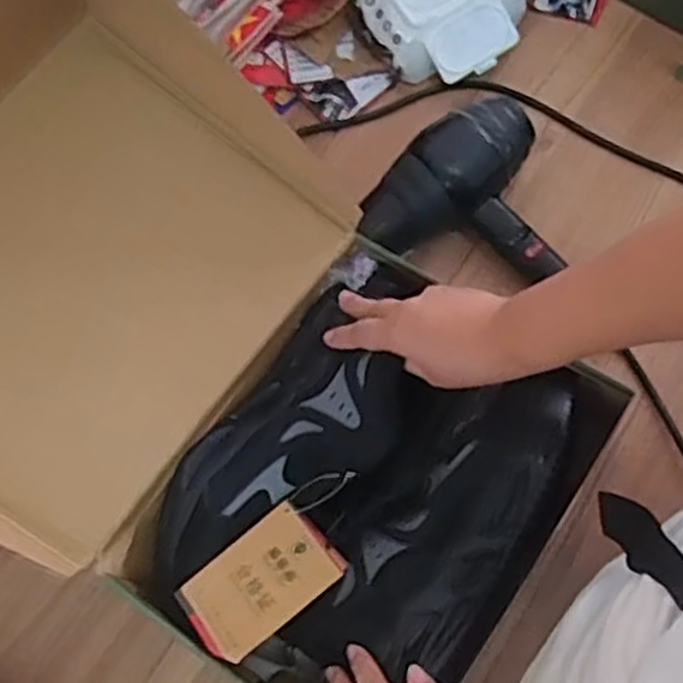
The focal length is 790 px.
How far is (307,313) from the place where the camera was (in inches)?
25.60

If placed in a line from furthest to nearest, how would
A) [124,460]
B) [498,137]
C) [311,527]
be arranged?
[498,137] > [124,460] > [311,527]

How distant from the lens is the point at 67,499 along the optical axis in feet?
1.925

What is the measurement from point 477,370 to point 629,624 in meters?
0.198

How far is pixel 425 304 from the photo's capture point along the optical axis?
534 millimetres

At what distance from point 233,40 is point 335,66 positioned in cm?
10.2

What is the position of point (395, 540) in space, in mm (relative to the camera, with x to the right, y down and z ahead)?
(40, 144, 560)

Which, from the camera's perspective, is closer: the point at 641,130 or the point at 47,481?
the point at 47,481

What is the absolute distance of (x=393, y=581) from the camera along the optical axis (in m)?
0.549

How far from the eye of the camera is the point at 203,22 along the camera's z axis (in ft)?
2.532

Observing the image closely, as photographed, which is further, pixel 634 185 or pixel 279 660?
pixel 634 185

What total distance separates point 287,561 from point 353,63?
20.78 inches

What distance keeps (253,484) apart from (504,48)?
1.628 ft

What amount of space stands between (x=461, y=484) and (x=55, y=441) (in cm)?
29.9

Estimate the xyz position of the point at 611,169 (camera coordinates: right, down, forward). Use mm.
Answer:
(265, -167, 754)

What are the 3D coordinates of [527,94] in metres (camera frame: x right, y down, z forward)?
(0.189, -0.247, 0.792)

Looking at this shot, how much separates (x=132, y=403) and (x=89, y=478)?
6.4 centimetres

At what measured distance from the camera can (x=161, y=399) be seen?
2.060 ft

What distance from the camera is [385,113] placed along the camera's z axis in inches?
32.07

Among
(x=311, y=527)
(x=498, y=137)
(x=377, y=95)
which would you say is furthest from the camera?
(x=377, y=95)

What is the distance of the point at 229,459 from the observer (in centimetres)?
58.9

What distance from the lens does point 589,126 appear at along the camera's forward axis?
2.520 ft

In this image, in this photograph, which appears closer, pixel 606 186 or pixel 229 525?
pixel 229 525
